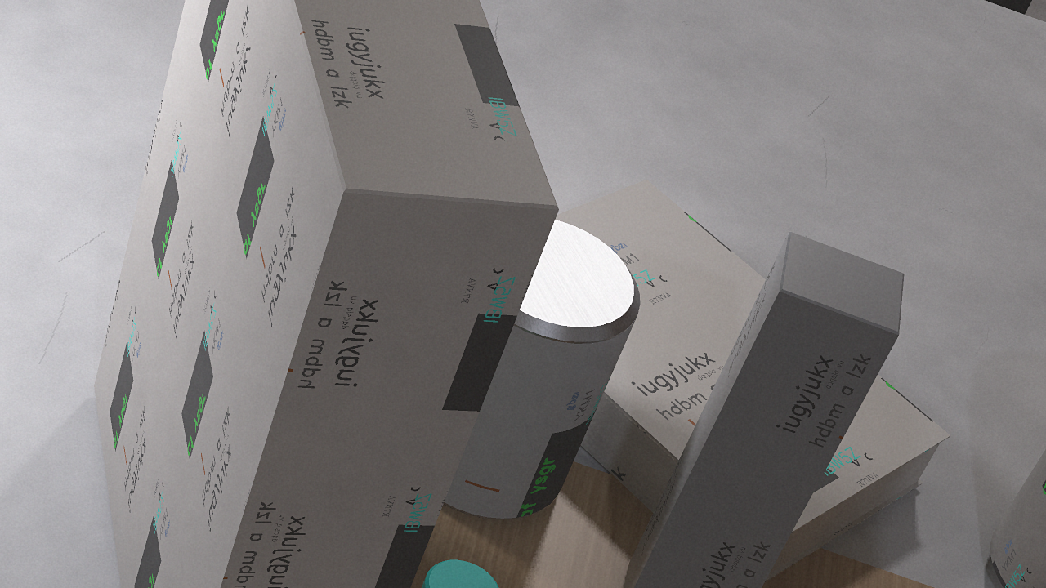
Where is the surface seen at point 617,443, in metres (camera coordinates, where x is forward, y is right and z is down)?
(0.937, 0.041, 0.064)

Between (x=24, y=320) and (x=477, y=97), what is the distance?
354 millimetres

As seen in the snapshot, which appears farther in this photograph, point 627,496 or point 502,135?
point 627,496

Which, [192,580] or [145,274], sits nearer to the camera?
[192,580]

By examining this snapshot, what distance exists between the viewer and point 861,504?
95.9 centimetres

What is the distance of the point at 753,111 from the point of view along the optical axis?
1.211 meters

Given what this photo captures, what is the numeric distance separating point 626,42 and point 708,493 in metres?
0.457

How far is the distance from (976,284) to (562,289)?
370 mm

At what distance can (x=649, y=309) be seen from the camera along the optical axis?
98.8cm

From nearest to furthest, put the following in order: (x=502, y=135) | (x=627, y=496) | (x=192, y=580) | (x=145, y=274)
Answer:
(x=502, y=135)
(x=192, y=580)
(x=145, y=274)
(x=627, y=496)

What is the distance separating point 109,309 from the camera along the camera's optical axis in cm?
93.4

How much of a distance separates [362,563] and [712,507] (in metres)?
0.191

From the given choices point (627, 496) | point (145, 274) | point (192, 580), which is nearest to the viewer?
point (192, 580)

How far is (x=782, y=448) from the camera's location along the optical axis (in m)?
0.805

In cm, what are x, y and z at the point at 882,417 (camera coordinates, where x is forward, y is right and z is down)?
(97.8, 16.2, 5.6)

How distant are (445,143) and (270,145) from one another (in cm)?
7.0

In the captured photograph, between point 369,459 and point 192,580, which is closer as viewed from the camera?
point 369,459

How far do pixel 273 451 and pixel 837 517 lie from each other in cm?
37.6

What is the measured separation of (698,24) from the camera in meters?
1.265

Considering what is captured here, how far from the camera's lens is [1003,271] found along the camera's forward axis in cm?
116.3

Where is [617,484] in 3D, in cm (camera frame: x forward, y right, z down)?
(94.1, 4.1, 8.3)

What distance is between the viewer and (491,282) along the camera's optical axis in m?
0.612

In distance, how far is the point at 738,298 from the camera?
101.4cm
